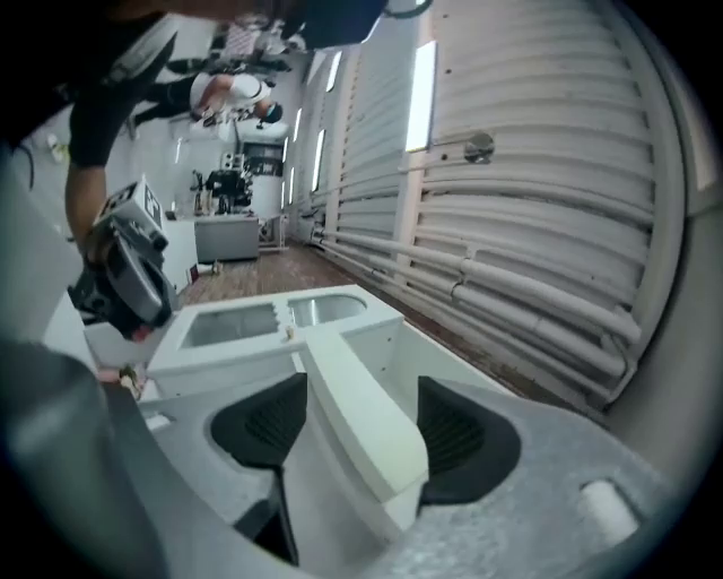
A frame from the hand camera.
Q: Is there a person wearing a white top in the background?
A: Yes, a person in a white top is in the background.
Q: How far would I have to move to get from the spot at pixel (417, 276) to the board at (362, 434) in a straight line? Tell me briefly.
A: About 1.22m, straight-line.
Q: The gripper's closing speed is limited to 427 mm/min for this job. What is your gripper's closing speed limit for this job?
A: The gripper's closing speed limit is 427 mm/min.
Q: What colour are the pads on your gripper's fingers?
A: The pads on your gripper's fingers are black.
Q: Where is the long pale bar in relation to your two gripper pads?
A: Between the two pads
